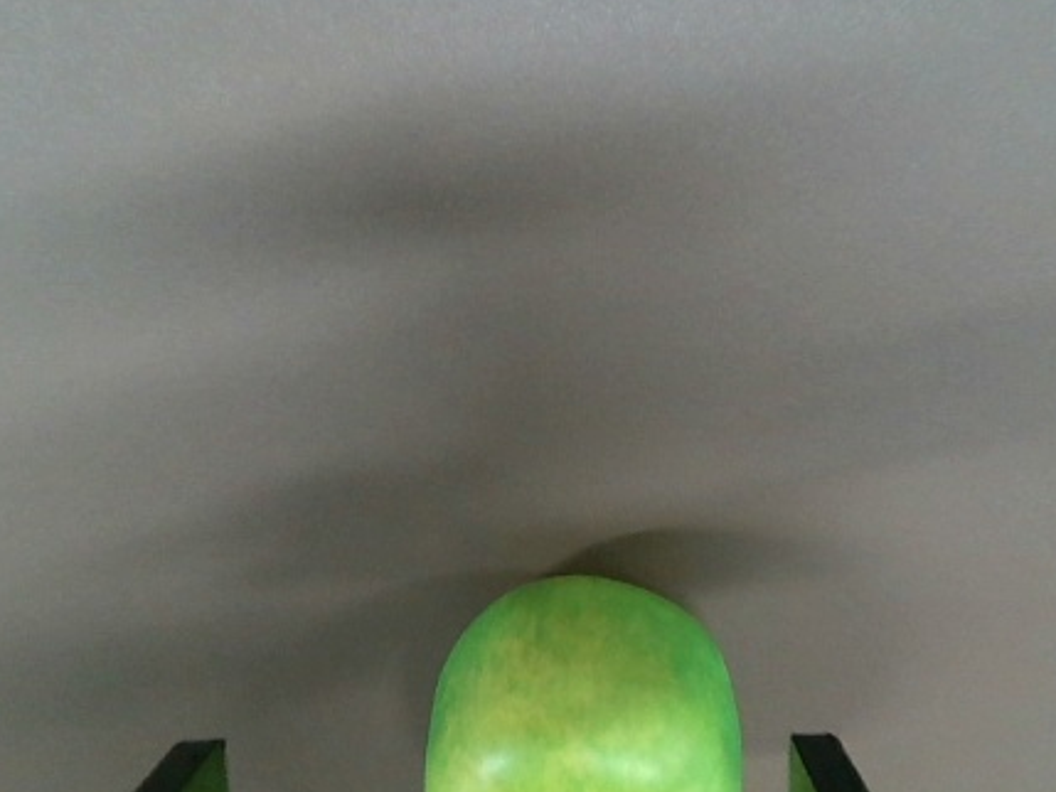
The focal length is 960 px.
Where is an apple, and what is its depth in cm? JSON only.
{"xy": [582, 778], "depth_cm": 21.4}
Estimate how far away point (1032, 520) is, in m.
0.252
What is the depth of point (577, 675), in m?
0.221
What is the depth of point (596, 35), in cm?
20.5
